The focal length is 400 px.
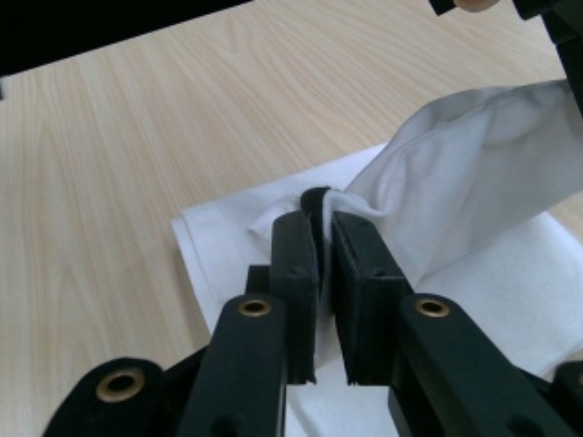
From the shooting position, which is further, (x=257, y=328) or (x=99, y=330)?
(x=99, y=330)

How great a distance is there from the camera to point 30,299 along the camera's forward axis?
214 millimetres

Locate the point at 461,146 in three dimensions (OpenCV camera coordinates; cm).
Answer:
(5.6, -2.4, 13.2)

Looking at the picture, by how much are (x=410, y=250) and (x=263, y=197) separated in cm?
10.3

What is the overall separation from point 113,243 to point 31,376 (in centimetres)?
8.0

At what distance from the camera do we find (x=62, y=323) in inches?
8.04

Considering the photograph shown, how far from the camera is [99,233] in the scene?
239 millimetres

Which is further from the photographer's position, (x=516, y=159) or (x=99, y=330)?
(x=99, y=330)

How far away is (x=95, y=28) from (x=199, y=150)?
3.442ft

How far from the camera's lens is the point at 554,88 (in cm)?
13.9

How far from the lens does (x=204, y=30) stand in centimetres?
38.1

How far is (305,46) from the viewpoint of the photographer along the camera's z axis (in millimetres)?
354

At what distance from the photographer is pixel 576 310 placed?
18.9cm

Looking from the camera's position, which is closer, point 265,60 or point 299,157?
point 299,157

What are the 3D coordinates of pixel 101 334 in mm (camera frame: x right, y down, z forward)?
(-98, 59, 199)

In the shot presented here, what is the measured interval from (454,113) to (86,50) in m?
1.247

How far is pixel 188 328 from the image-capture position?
0.199 m
